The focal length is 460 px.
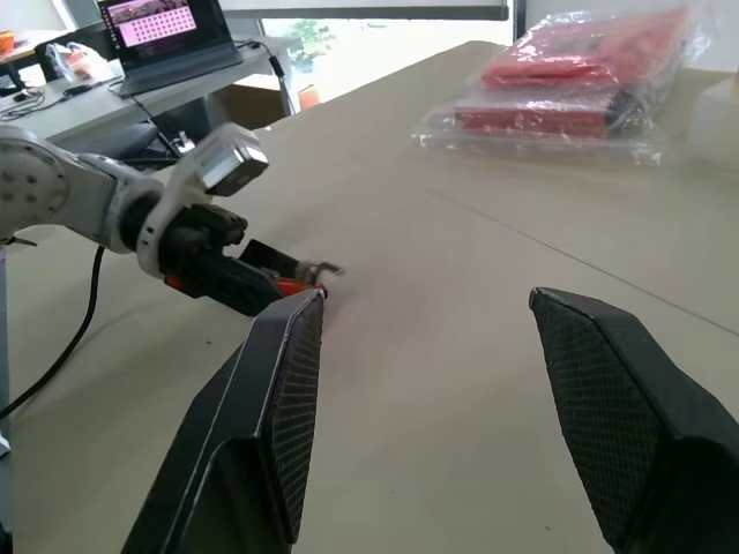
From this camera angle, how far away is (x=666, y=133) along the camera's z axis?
44.3cm

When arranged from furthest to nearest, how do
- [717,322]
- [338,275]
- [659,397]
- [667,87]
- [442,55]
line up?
1. [442,55]
2. [667,87]
3. [338,275]
4. [717,322]
5. [659,397]

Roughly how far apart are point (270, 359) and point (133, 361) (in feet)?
1.088

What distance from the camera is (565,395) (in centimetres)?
8.6

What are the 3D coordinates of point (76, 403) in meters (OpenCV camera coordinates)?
(-0.211, 0.093, 0.331)

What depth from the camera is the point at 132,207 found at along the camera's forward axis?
0.322 meters

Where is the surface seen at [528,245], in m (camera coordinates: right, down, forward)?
(0.129, -0.025, 0.363)

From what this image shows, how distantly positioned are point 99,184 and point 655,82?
0.523m

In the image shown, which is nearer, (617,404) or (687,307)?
(617,404)

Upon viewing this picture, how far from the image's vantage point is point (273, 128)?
0.710m

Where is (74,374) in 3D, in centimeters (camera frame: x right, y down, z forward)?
(-22.9, 7.7, 35.5)

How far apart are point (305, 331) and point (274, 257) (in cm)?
29.1

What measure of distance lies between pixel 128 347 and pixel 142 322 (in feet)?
0.089

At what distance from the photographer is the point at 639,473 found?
6.2cm

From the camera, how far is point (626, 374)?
65 millimetres

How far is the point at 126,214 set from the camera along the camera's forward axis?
12.61 inches

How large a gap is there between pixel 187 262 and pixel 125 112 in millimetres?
983

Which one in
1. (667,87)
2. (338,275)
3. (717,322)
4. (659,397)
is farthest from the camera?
(667,87)

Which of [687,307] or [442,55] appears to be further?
[442,55]

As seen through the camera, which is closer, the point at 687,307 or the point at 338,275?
the point at 687,307

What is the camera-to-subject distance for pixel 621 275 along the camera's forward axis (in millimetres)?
315

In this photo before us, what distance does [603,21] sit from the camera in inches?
21.96

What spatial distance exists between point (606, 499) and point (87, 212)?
1.150ft
